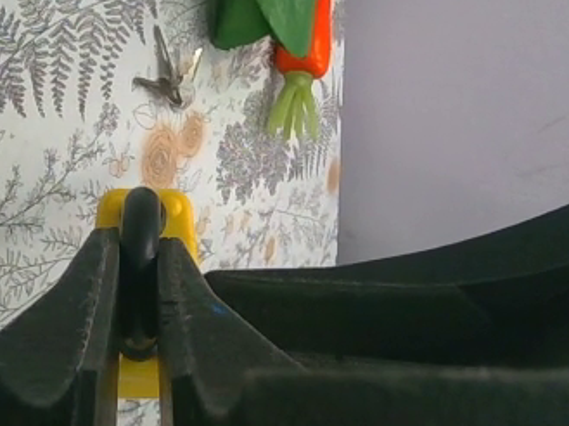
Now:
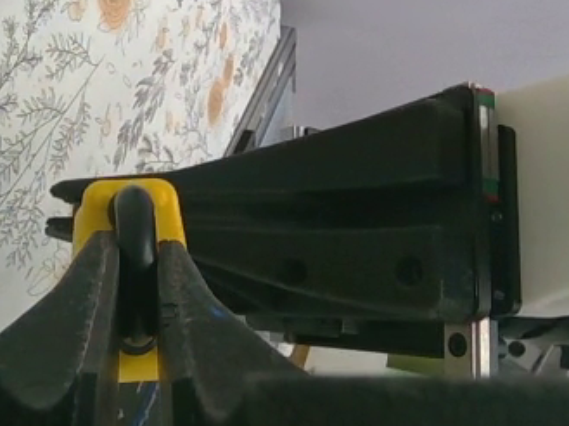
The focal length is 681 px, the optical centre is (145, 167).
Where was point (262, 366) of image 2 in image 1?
on the gripper
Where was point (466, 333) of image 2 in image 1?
out of view
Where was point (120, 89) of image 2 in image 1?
hidden
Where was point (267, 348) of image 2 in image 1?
on the gripper
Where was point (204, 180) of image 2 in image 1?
moved
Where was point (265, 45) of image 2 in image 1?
hidden
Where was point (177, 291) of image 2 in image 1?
on the gripper
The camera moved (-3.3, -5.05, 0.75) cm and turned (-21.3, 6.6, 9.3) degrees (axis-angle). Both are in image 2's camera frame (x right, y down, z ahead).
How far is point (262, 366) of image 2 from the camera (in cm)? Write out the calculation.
Same point in image 1: it moves with the camera, so can't triangulate
Depth by eye ~ 7.8 cm
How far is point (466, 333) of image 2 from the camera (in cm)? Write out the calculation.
Same point in image 1: out of view, so can't triangulate
Depth by eye ~ 16.9 cm
